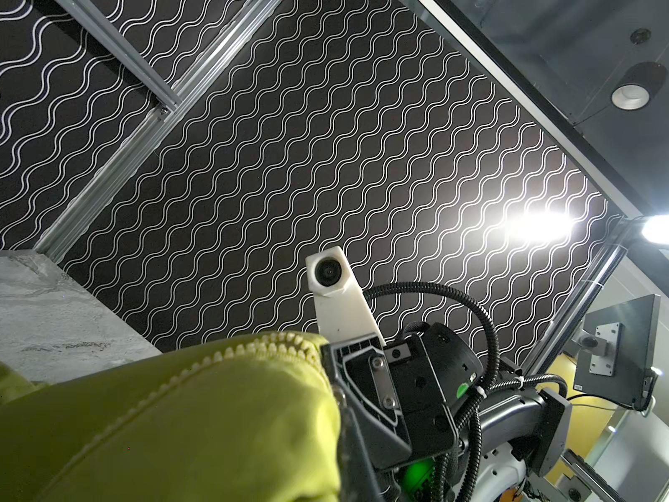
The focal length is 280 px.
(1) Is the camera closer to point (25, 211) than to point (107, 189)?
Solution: Yes.
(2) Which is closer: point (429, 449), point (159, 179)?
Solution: Point (429, 449).
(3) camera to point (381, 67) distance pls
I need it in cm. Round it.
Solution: ~60 cm.
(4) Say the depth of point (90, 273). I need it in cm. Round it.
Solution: ~58 cm.
